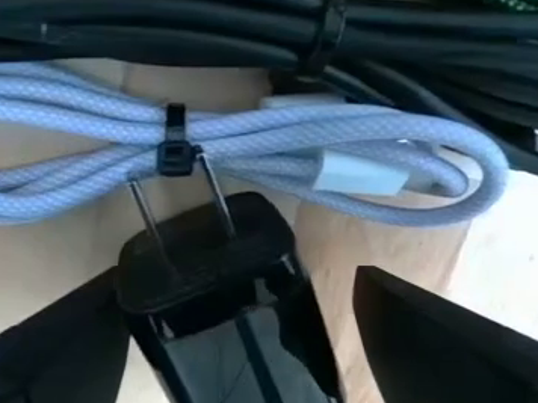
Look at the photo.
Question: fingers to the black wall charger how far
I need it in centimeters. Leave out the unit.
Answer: 3

